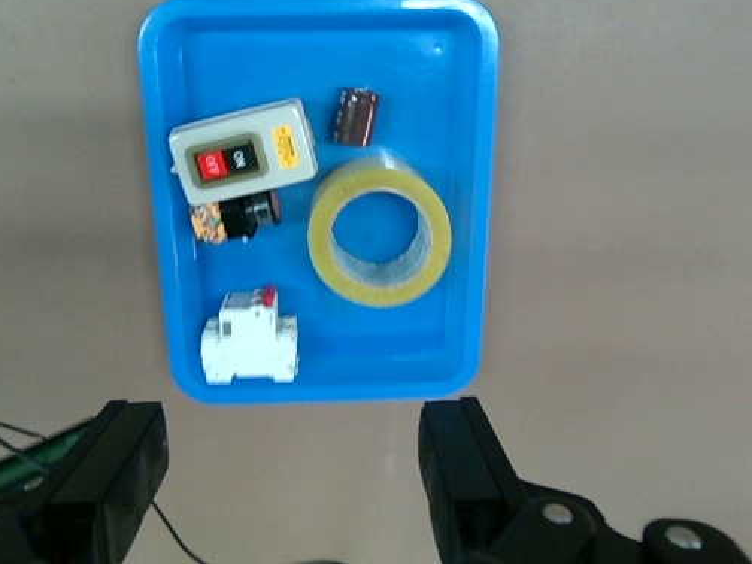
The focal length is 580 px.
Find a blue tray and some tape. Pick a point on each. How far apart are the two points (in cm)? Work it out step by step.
Blue tray: at (217, 55), depth ≈ 44.8 cm
Tape: at (390, 284), depth ≈ 46.3 cm
Offset in the image plane ≈ 22.4 cm
Depth offset = 46.3 - 44.8 = 1.5 cm
Distance = sqrt(offset in the image plane^2 + depth offset^2) = sqrt(22.4^2 + 1.5^2) = 22.5 cm
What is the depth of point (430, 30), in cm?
44.4
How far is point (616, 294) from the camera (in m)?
0.515
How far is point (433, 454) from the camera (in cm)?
12.9
